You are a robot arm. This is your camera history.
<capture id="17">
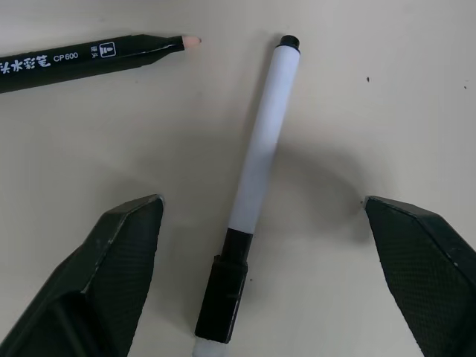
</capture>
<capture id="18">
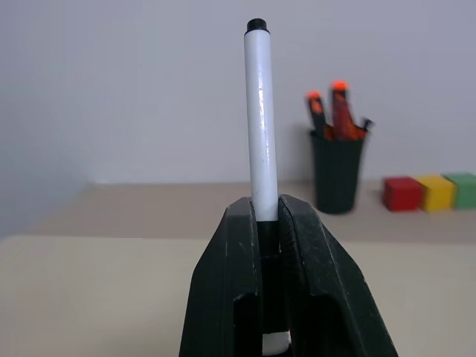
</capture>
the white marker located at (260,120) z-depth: 10 cm
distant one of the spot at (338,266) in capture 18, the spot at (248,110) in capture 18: the spot at (248,110) in capture 18
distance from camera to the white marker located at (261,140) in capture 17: 10 cm
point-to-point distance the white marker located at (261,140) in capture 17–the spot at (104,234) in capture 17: 6 cm
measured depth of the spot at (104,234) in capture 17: 7 cm
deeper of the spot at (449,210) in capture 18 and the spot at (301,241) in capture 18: the spot at (449,210) in capture 18
